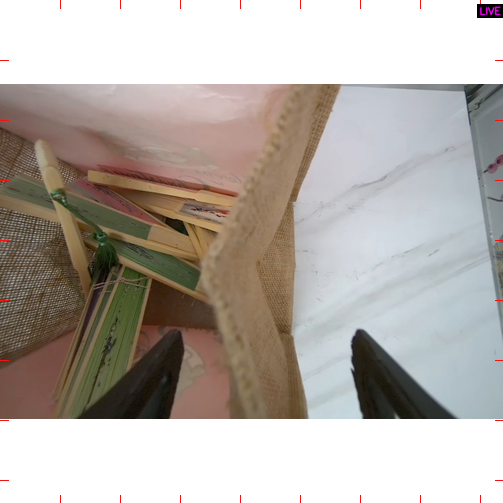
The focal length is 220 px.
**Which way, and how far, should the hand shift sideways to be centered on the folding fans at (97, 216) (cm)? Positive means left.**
+14

